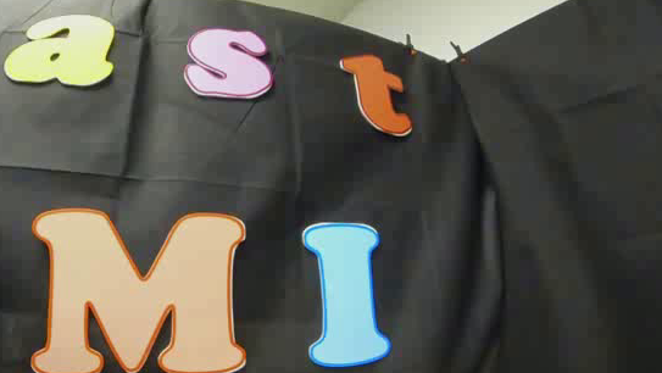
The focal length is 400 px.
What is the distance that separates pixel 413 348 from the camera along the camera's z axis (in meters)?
0.72

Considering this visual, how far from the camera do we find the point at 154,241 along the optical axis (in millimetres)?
603

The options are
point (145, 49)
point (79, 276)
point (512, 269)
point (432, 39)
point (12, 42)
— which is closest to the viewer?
point (79, 276)

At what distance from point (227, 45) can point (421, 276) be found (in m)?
0.74

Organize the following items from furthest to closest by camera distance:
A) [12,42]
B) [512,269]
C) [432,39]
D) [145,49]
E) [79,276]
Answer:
[432,39]
[512,269]
[145,49]
[12,42]
[79,276]

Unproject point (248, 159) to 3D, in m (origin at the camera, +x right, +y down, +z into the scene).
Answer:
(-0.162, -0.063, 0.768)

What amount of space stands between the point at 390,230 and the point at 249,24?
27.19 inches

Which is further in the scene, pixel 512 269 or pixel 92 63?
pixel 512 269

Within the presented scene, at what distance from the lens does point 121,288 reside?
53.8 cm

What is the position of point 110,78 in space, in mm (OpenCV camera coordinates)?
(-427, -277, 695)

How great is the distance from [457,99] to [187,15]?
0.83m

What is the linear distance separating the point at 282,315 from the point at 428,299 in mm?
325

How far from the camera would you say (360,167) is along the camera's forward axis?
889 mm

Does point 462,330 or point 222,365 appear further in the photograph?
point 462,330

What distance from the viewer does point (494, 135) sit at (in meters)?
1.07

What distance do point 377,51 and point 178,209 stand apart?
2.772 feet

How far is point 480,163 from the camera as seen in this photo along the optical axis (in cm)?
108.6

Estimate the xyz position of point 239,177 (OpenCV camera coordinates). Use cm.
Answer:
(-17.4, -2.1, 73.9)

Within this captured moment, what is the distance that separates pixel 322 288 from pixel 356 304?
0.255ft

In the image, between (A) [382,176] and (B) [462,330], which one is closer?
(B) [462,330]

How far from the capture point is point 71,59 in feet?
2.15

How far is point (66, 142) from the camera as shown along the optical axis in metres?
0.59

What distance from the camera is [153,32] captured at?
2.668 ft
